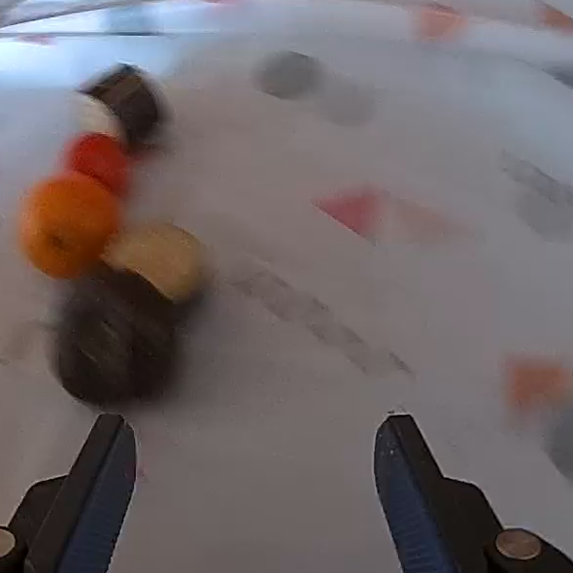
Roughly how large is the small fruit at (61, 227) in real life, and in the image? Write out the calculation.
True size ≈ 3.8 cm
Endpoints: (36, 266), (93, 179)
Apparent size = √((93 − 36)² + (266 − 179)²) = 104 px
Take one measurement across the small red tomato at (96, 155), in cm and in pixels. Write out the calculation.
True size ≈ 2.8 cm
Endpoints: (71, 142), (129, 174)
Apparent size = √((129 − 71)² + (174 − 142)²) = 66 px
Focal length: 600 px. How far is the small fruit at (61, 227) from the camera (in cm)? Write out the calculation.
Distance = focal length × true size / apparent size = 600 × 3.8 / 104 = 21.9 cm
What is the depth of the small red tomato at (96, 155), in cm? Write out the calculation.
Distance = focal length × true size / apparent size = 600 × 2.8 / 66 = 25.5 cm
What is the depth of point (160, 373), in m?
0.176
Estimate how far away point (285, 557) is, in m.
0.153
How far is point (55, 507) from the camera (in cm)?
8.1
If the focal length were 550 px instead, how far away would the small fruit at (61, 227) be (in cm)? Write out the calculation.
Distance = focal length × true size / apparent size = 550 × 3.8 / 104 = 20.1 cm
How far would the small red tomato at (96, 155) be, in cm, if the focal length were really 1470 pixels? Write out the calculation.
Distance = focal length × true size / apparent size = 1470 × 2.8 / 66 = 62.4 cm
